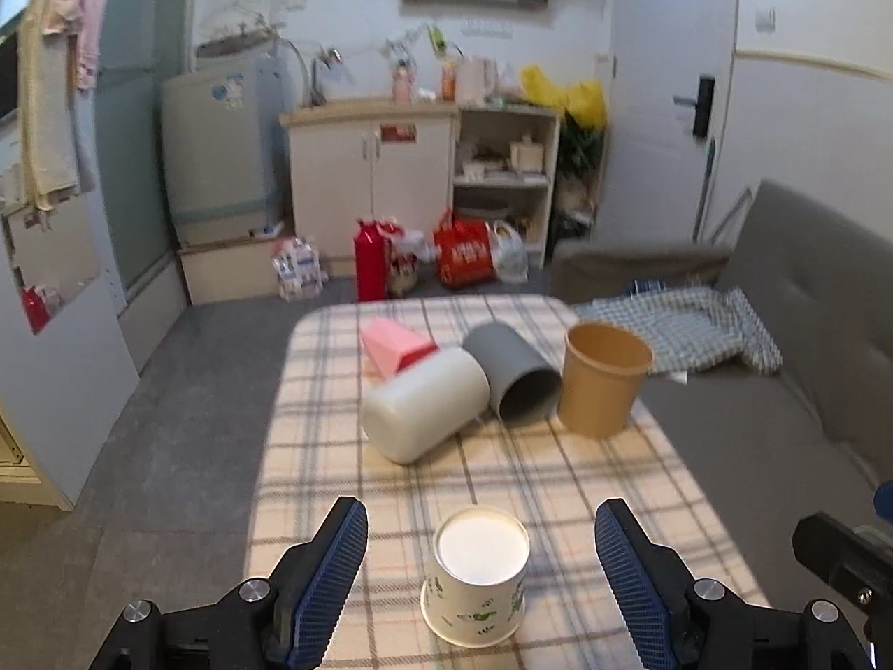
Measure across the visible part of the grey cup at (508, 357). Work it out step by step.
Physical size ≈ 11.2 cm
Edge pixels: (491, 320), (538, 419)
Apparent size = √((538 - 491)² + (419 - 320)²) = 110 px
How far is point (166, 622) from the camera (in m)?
0.063
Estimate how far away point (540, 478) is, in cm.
37.0
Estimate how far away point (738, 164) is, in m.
1.066
